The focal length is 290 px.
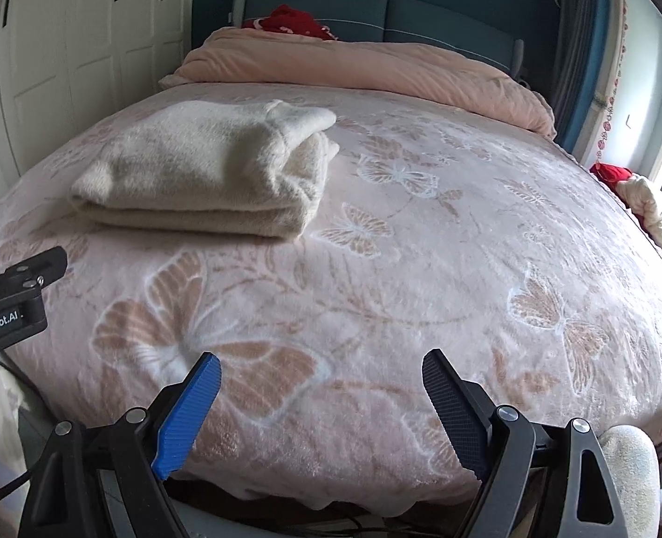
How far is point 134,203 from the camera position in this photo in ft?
0.64

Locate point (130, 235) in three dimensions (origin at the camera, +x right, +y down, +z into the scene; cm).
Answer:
(-17.5, -3.1, 20.8)

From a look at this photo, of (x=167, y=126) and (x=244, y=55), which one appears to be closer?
(x=167, y=126)

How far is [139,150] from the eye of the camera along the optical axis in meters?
0.21

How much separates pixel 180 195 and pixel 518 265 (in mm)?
307

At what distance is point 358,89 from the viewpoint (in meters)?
0.88

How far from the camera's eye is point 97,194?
0.19 meters

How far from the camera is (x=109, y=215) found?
203 millimetres

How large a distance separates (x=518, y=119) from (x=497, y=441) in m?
1.53

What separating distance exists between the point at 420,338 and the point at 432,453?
72 mm

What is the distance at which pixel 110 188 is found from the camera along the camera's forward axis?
0.641 feet

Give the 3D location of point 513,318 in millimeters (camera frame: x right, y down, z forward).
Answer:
(144, 38, 194)

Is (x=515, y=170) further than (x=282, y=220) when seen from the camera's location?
Yes

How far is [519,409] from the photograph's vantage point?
0.14 meters

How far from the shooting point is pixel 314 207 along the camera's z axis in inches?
8.33

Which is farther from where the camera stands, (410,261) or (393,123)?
(393,123)

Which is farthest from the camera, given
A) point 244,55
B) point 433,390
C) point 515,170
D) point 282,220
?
point 244,55

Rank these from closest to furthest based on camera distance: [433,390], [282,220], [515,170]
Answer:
[433,390]
[282,220]
[515,170]

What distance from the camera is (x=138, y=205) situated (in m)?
0.20

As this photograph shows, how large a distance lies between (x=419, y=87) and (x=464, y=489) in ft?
3.84

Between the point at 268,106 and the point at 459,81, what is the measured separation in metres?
1.09

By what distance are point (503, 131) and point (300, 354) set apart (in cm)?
113.9

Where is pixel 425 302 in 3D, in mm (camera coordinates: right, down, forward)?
(66, 23, 195)
